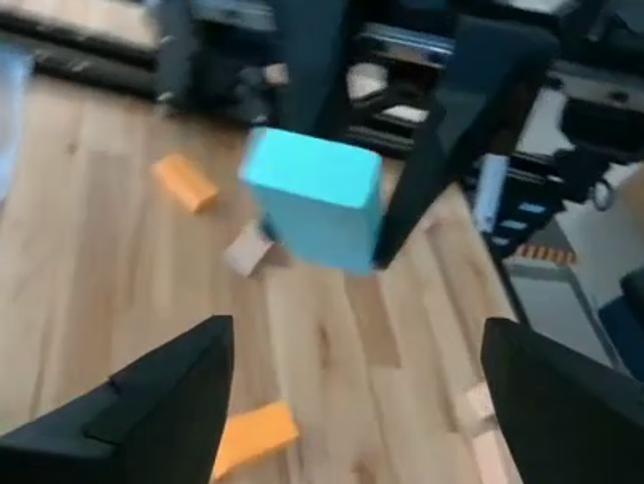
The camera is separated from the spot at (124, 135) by 53 centimeters.
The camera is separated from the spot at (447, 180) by 16 centimeters.
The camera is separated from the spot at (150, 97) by 57 centimeters.
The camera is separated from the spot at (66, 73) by 54 centimeters.
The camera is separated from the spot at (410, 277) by 58 centimeters.
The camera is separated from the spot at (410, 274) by 59 centimeters.
